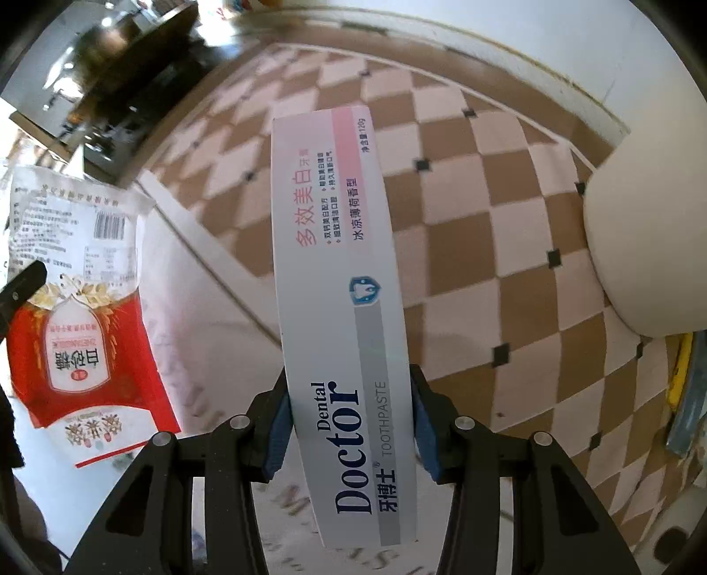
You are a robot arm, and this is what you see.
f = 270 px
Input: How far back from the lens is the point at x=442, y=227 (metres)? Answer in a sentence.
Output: The point at x=442, y=227 is at a depth of 0.187 metres.
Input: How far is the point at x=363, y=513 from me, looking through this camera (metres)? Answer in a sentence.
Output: From the viewpoint of this photo, the point at x=363, y=513 is 0.084 metres away.
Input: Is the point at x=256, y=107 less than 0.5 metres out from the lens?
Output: yep
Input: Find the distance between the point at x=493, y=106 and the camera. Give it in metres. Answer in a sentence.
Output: The camera sees the point at x=493, y=106 at a depth of 0.199 metres.
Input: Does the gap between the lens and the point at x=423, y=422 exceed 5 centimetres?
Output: yep
